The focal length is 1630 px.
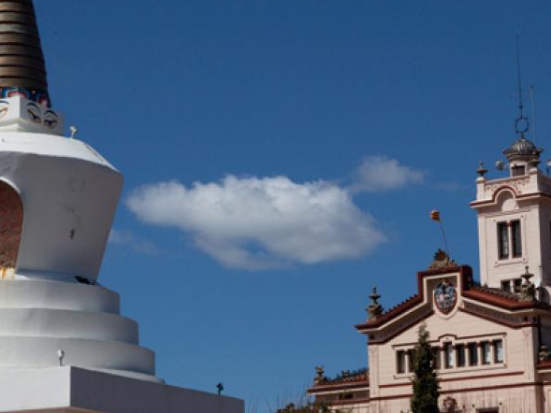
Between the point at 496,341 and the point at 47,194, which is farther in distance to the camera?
the point at 496,341

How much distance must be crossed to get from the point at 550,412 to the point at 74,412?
158 feet

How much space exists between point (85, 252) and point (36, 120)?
2.61 metres

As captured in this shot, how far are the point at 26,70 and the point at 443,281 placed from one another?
156 feet

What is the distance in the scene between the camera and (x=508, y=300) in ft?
239

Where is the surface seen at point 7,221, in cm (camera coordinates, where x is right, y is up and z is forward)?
(-461, -27, 2801)

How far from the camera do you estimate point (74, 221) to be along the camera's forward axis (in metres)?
28.8

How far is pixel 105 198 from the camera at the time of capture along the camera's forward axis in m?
29.5

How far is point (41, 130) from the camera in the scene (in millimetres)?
29515

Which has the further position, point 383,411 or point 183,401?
point 383,411

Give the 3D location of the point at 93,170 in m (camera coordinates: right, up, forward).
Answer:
(-3.26, 0.64, 29.01)

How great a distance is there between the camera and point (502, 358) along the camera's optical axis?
7313 centimetres

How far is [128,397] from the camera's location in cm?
2702

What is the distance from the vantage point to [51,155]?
28349mm

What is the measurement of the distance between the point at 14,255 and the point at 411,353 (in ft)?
160

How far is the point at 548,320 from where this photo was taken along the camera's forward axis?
73.8 meters

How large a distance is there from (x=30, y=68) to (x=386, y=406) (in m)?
47.3

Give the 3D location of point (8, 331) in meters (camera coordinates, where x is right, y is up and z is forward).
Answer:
(-4.45, -2.09, 27.19)

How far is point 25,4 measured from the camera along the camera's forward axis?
30.3 metres

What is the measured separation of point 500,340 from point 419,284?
16.4 feet

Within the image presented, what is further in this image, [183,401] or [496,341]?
[496,341]
